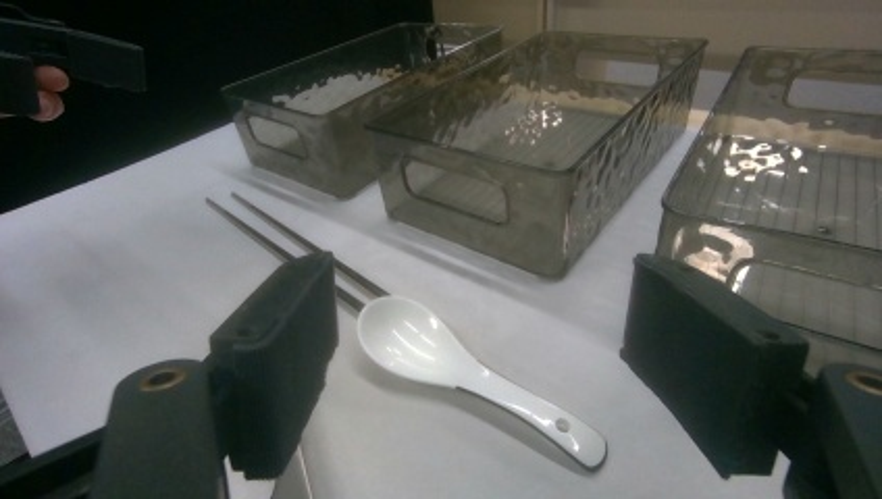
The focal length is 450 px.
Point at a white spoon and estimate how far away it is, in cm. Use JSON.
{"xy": [408, 342], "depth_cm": 24.6}
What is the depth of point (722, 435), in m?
0.069
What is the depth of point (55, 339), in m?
0.287
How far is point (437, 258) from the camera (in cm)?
30.9
